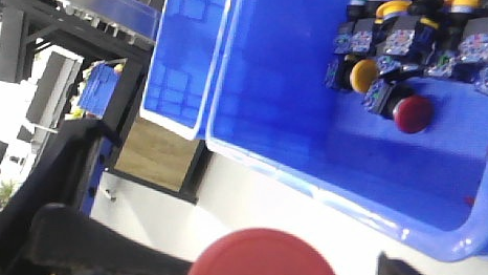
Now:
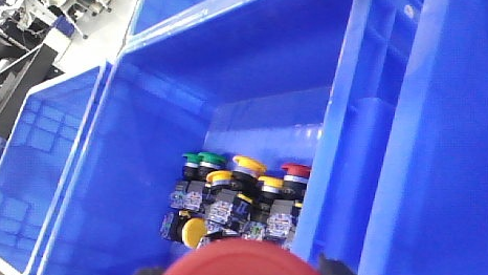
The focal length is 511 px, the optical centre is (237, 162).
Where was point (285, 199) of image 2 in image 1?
[483, 17]
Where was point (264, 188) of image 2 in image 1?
[453, 9]
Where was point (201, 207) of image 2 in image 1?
[371, 47]
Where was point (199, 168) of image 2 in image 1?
[366, 4]
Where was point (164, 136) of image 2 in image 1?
out of view
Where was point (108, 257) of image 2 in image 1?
[273, 109]
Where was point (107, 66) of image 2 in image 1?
out of view
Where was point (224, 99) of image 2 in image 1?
out of view
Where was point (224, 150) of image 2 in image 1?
out of view
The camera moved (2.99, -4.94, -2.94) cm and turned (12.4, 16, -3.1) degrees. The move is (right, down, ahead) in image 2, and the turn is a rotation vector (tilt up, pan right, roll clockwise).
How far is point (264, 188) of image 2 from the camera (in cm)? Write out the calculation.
Match in image 1: (453, 9)
Lens distortion: small
Corrected for the turn = (453, 9) rotated by (-12.4, -16, 3.1) degrees = (298, 138)
Parallax in y = 138 - 188 = -50 px
Pixels from centre = 138 - 162 = -24 px
Depth = (focal length · move down - pixels from centre · move ahead) / parallax = (511 · (-4.94) - (-24) · (-2.94)) / (-50) = (-2524.34 - 70.56) / (-50) = -2594.9 / (-50) = 51.9 cm
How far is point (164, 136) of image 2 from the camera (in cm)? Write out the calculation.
Match in image 1: out of view, so can't triangulate
Estimated depth ≈ 68.4 cm
